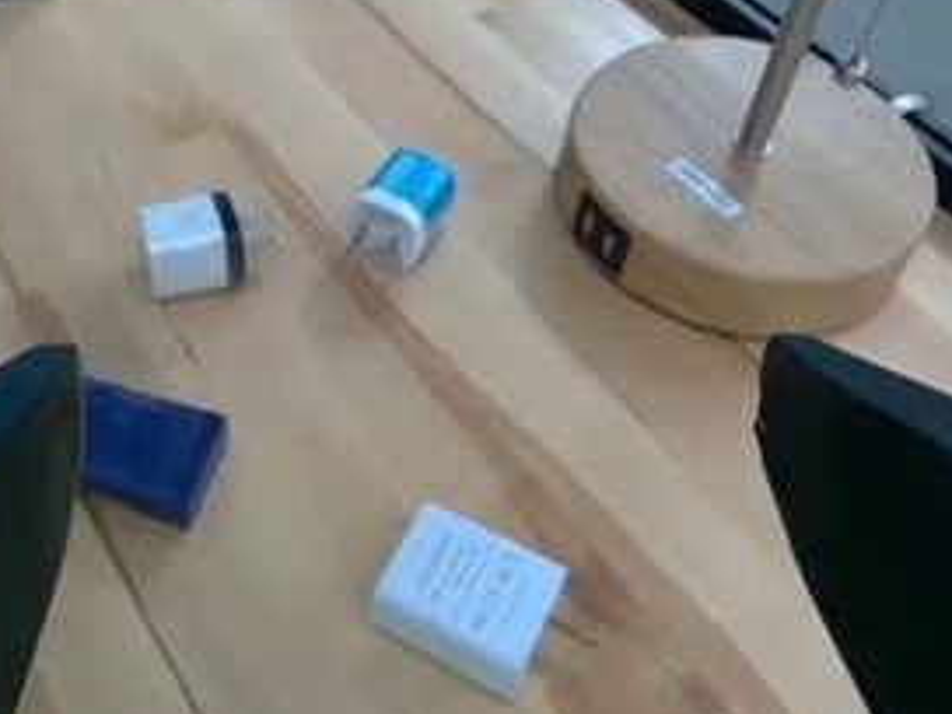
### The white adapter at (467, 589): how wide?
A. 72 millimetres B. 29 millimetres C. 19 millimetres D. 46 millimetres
D

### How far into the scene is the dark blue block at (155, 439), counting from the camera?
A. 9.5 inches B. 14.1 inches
B

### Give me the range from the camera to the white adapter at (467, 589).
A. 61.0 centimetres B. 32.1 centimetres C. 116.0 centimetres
B

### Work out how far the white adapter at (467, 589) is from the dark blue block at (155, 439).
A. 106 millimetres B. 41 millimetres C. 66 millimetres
A

